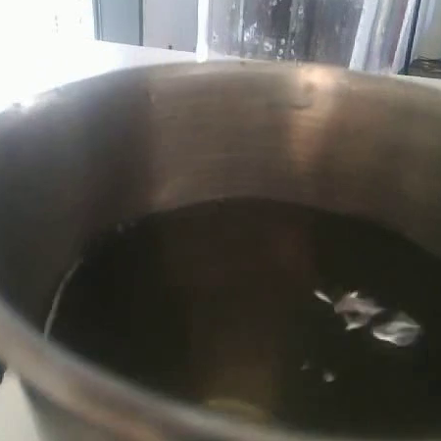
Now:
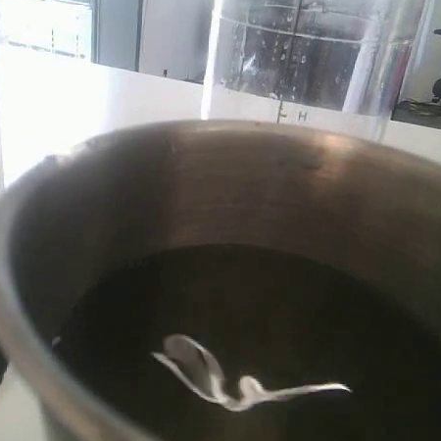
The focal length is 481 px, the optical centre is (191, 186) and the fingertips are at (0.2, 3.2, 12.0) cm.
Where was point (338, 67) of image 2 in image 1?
[337, 14]
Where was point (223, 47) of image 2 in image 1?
[216, 2]
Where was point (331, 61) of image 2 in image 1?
[329, 8]
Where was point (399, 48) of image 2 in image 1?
out of view
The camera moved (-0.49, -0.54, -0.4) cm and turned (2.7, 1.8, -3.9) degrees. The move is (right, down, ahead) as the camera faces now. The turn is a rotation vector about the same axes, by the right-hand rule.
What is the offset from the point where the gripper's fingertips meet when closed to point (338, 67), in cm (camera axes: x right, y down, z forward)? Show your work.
In image 1: (337, 14)
Lens distortion: small
Corrected for the turn = (337, 14) rotated by (-2.7, -1.8, 3.9) degrees = (329, 50)
Parallax in y = 50 - 67 = -17 px
Pixels from centre = 50 - 186 = -136 px
Depth = (focal length * move down - pixels from centre * move ahead) / parallax = (481 * (-0.54) - (-136) * (-0.4)) / (-17) = (-259.74 - 54.4) / (-17) = -314.14 / (-17) = 18.5 cm
Right of the camera = (x - centre x) * depth / focal length = (338 - 191) * 18.5 / 481 = 5.7 cm
Down from the camera = (y - centre y) * depth / focal length = (67 - 186) * 18.5 / 481 = -4.6 cm
From the fingertips = (right, down, depth) - fingertips = (5.7, -4.6, 18.5) - (0.2, 3.2, 12.0) = (5.5, -7.8, 6.5) cm
If I closed now, would that point be between the fingertips? no
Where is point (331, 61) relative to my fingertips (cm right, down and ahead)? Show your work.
In image 1: (329, 8)
Lens distortion: small
Corrected for the turn = (329, 8) rotated by (-2.7, -1.8, 3.9) degrees = (321, 44)
Parallax in y = 44 - 61 = -17 px
Pixels from centre = 44 - 186 = -142 px
Depth = (focal length * move down - pixels from centre * move ahead) / parallax = (481 * (-0.54) - (-142) * (-0.4)) / (-17) = (-259.74 - 56.8) / (-17) = -316.54 / (-17) = 18.6 cm
Right of the camera = (x - centre x) * depth / focal length = (331 - 191) * 18.6 / 481 = 5.4 cm
Down from the camera = (y - centre y) * depth / focal length = (61 - 186) * 18.6 / 481 = -4.8 cm
From the fingertips = (right, down, depth) - fingertips = (5.4, -4.8, 18.6) - (0.2, 3.2, 12.0) = (5.2, -8.0, 6.6) cm
If I closed now, would that point be between the fingertips? no
